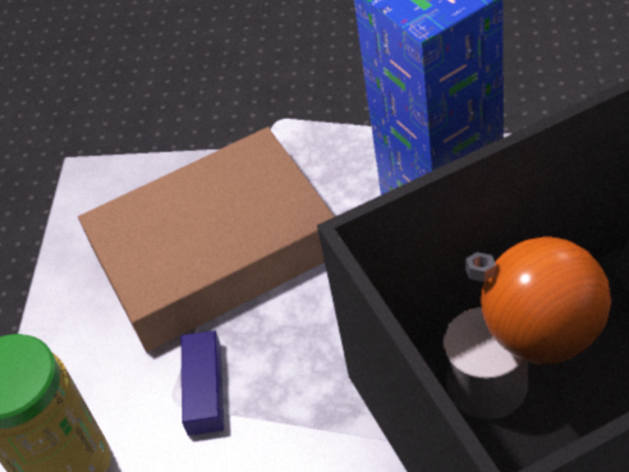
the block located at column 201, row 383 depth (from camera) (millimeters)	773
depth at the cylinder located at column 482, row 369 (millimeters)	707
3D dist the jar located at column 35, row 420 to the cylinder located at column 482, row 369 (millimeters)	279
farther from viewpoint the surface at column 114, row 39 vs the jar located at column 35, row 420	surface at column 114, row 39
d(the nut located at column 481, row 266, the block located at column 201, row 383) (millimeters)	220
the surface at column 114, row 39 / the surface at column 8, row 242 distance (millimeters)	587
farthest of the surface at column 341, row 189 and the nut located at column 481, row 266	surface at column 341, row 189
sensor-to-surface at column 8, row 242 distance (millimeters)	2142
